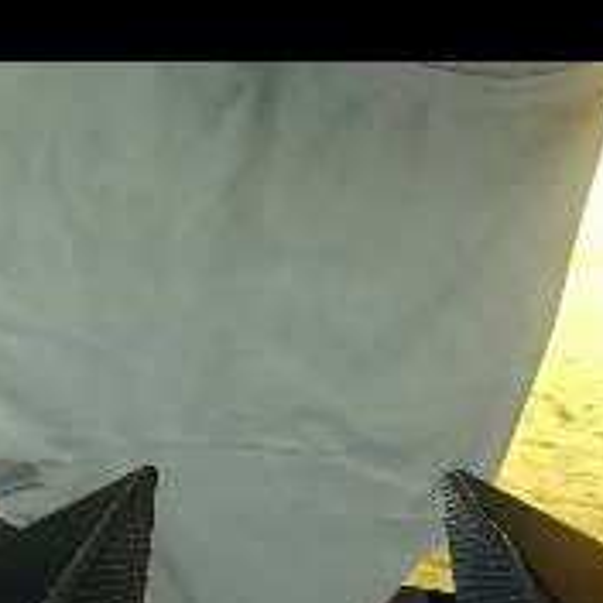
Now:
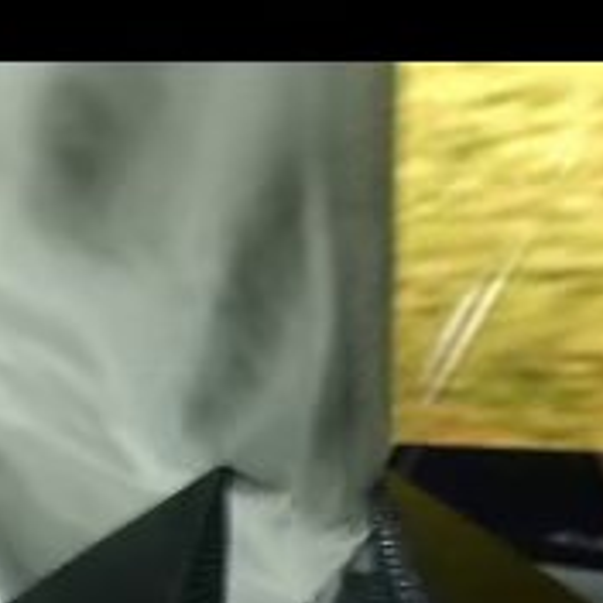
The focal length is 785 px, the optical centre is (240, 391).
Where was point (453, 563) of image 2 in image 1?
on the gripper
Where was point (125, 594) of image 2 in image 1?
on the gripper
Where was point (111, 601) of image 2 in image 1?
on the gripper
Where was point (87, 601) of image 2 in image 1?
on the gripper
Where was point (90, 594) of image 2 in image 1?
on the gripper
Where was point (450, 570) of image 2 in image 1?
on the gripper
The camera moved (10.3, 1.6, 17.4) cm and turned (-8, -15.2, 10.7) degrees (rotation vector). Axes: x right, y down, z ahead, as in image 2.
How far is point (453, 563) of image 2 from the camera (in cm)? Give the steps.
Match in image 1: it moves with the camera, so can't triangulate
Depth by eye ≈ 12.8 cm
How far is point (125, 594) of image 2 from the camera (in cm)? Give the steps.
Match in image 1: it moves with the camera, so can't triangulate
Depth by eye ≈ 11.4 cm
